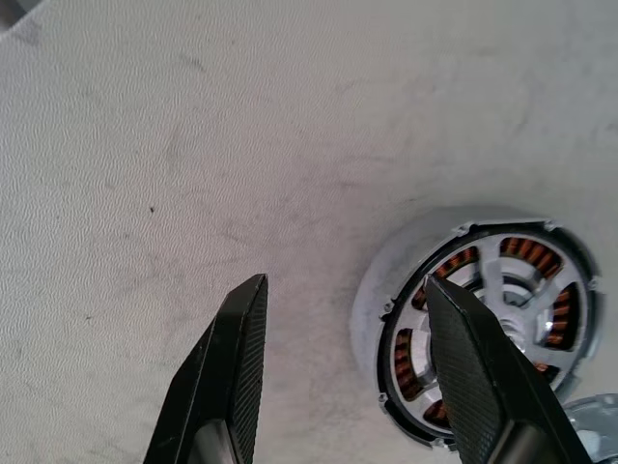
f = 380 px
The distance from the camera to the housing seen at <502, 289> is 5.5 inches.
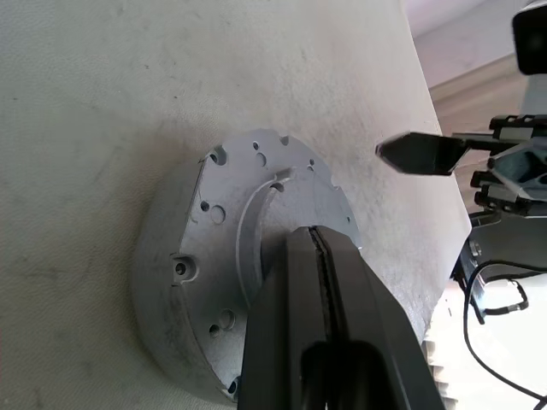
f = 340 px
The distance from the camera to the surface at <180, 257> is 3.5 inches.
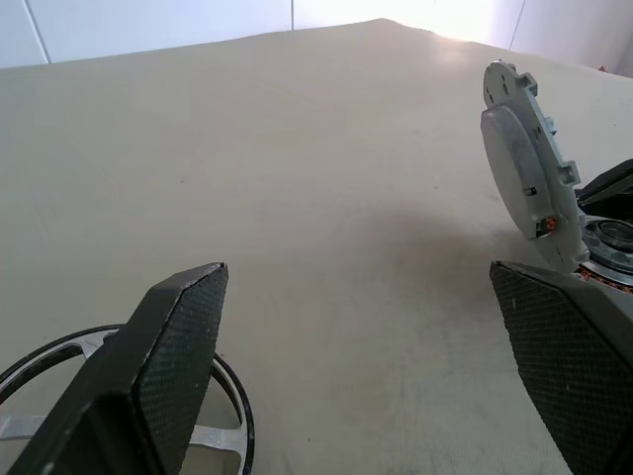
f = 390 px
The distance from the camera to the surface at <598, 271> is 7.8 inches.
